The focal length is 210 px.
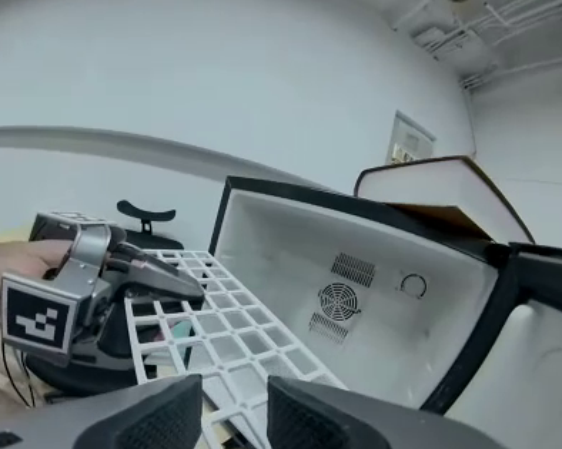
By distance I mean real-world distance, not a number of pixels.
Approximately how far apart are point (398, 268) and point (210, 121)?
1247 mm

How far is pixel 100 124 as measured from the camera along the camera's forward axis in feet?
3.42

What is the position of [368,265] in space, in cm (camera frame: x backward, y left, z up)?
(-42.7, -17.9, -7.8)

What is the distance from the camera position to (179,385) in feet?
0.24

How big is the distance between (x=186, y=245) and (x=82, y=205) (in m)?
0.83

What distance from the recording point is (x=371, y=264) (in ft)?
1.39

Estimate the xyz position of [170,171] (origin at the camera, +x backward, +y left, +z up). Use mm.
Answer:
(-1287, 695, 366)

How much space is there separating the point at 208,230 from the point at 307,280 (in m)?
1.05

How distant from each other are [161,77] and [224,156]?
639 mm

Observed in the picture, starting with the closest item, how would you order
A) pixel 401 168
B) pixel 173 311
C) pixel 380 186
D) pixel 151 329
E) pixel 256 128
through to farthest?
pixel 151 329, pixel 173 311, pixel 401 168, pixel 380 186, pixel 256 128

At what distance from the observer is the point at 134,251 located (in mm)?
180

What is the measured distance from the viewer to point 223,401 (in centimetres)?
33.4

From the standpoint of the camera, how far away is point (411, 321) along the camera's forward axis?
1.183 feet

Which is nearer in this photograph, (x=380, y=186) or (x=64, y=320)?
(x=64, y=320)

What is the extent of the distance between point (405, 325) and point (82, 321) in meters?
0.48

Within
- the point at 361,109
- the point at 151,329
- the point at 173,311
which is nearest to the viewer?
the point at 151,329

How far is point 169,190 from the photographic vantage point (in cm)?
129.5

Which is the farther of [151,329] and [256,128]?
[256,128]

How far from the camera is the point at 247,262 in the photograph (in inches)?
17.33

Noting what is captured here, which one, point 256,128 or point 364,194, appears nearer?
point 364,194

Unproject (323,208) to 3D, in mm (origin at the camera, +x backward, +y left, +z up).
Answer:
(-278, -53, 20)

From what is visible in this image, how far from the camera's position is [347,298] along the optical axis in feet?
1.41

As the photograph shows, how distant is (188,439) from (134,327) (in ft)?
0.41
